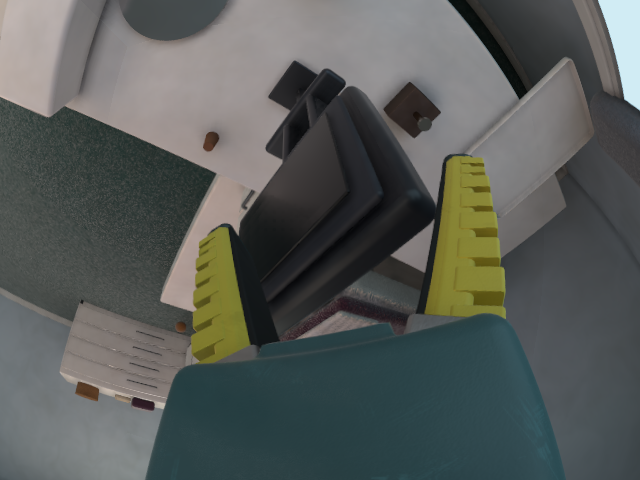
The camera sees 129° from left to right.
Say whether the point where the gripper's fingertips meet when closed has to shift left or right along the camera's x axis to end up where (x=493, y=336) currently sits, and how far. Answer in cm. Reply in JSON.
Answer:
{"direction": "right", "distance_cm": 2.0}

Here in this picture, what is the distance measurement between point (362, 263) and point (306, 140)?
15.2cm

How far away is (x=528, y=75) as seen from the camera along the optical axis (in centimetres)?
111.7

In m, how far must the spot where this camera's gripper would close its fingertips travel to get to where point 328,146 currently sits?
0.10

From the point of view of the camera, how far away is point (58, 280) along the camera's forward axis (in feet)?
7.38

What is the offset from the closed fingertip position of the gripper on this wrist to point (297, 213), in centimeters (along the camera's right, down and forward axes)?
(-2.7, -0.7, 8.4)

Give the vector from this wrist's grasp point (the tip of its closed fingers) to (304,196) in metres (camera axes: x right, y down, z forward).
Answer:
(-0.022, -0.021, 0.085)

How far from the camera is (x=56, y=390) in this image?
2282 mm

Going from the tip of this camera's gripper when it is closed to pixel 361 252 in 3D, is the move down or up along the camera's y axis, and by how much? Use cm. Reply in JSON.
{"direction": "down", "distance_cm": 2.1}

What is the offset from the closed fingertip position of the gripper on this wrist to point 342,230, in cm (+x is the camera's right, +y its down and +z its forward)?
(0.4, 0.8, 3.5)

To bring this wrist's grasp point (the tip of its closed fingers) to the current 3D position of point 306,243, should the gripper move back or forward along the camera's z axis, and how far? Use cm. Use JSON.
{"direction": "forward", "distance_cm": 6.3}

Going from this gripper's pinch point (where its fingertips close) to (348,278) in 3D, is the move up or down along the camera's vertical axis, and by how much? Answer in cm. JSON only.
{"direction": "down", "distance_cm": 3.9}

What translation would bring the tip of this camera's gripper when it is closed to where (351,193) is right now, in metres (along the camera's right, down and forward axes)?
(0.011, -0.016, 0.038)

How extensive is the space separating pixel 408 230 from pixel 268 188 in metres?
0.20

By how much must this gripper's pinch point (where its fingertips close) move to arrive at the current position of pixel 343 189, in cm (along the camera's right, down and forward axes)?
(0.6, -1.9, 4.0)

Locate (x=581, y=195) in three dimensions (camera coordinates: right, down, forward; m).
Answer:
(2.050, -0.349, 1.552)

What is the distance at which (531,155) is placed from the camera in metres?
0.76

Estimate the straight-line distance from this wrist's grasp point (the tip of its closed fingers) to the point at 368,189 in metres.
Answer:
0.04

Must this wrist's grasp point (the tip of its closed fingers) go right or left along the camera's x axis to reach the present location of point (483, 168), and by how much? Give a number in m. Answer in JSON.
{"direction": "right", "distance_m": 0.056}

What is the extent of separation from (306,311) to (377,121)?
0.521 ft
